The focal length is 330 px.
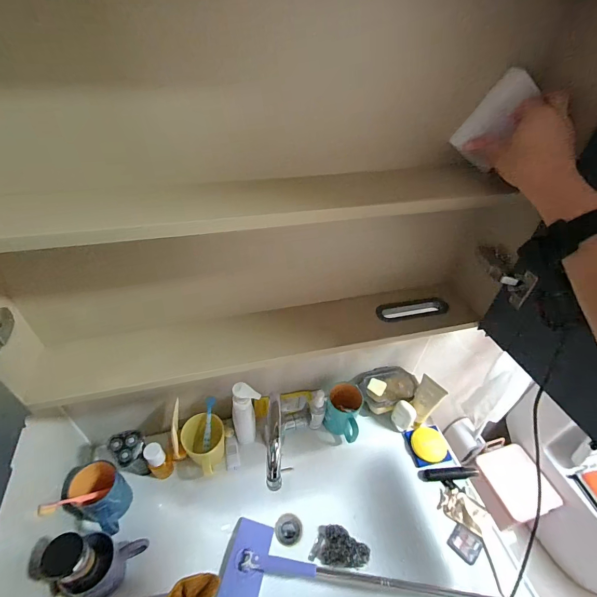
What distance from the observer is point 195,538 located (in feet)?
2.294

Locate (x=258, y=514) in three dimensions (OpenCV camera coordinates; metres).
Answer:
(-0.095, 0.517, 0.798)

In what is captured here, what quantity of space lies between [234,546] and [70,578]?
13.06 inches

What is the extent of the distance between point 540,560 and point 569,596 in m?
0.115

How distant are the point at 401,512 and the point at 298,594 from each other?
25.9 centimetres

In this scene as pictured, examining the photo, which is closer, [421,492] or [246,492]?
[421,492]

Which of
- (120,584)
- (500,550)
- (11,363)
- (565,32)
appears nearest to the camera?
(565,32)

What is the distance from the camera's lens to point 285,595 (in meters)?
0.637

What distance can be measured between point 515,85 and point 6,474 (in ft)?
2.373

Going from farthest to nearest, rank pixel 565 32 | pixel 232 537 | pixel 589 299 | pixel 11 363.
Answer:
pixel 232 537 > pixel 11 363 > pixel 565 32 > pixel 589 299

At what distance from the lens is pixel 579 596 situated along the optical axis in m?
1.201

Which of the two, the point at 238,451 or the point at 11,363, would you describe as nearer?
the point at 11,363

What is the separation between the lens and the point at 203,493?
746 millimetres

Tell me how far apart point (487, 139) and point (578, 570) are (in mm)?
1610

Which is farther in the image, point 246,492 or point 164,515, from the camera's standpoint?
point 246,492

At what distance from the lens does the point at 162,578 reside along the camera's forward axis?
61.7cm

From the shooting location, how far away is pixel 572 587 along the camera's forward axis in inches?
48.13

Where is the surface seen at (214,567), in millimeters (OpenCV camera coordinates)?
(-175, 560, 697)

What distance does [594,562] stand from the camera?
3.747 ft

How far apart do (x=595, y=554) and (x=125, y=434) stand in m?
1.541

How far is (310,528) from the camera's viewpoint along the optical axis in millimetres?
801

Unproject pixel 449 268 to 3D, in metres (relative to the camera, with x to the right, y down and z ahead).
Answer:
(0.290, -0.058, 0.640)

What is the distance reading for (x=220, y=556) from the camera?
2.336ft
